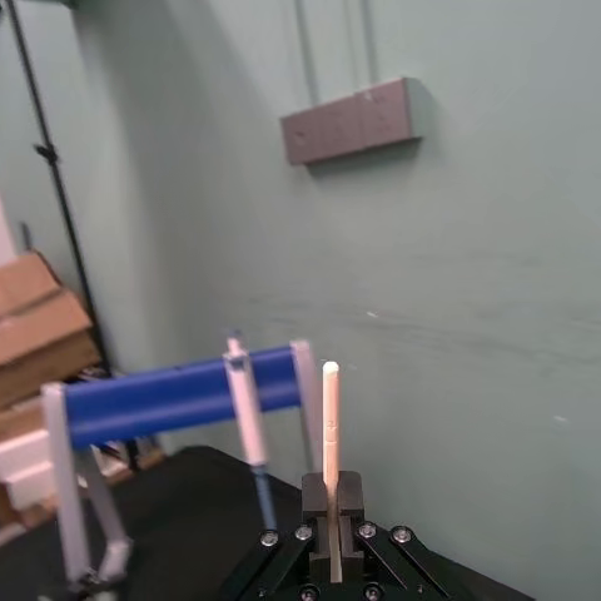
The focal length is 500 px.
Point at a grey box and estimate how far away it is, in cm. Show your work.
Location: (349, 122)
Edge pixels: (346, 96), (360, 152)
Span in the image = sqrt((360 - 346)^2 + (152 - 96)^2) = 58 px
Physical span ≈ 9.0 cm
Distance = focal length * physical span / span in the image = 500 * 9.0 / 58 = 77.6 cm
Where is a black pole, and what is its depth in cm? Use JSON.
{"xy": [44, 153], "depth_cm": 103.9}
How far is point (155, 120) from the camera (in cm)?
124.1
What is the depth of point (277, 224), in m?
1.031
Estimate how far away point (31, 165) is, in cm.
193.9
